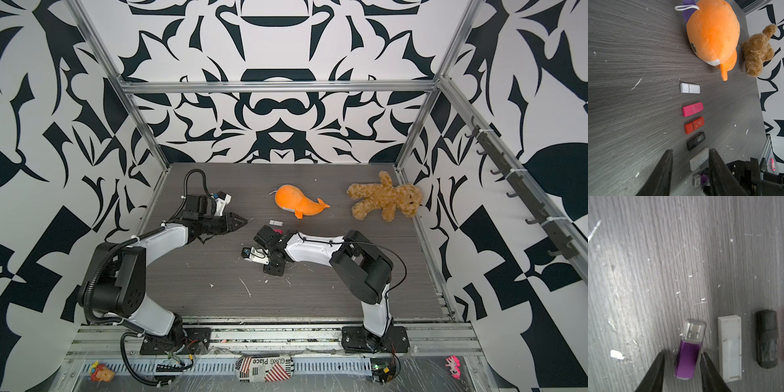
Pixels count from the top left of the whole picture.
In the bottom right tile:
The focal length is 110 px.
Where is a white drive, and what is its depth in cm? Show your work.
Location: (730, 348)
Edge pixels: (729, 315), (730, 381)
Apparent span = sqrt((730 - 729)**2 + (381 - 315)**2) = 66 px
True span ~ 5.6 cm
Distance = focal length * true span / apparent span = 110 * 5.6 / 66 = 9.3 cm
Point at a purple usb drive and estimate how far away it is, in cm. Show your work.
Location: (687, 358)
Edge pixels: (684, 379), (695, 319)
Apparent span = sqrt((695 - 684)**2 + (379 - 319)**2) = 61 px
True span ~ 4.9 cm
Distance = focal length * true span / apparent span = 110 * 4.9 / 61 = 8.8 cm
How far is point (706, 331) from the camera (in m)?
0.10
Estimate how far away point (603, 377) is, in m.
0.09
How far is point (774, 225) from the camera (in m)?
0.09
